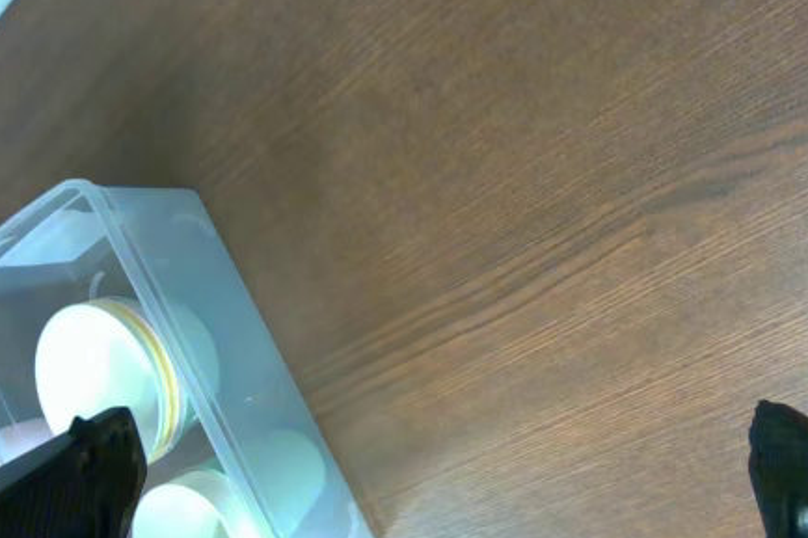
required lateral move for the container at pixel (121, 242) ... left
the container at pixel (121, 242) distance along gripper axis ... 24.2 cm
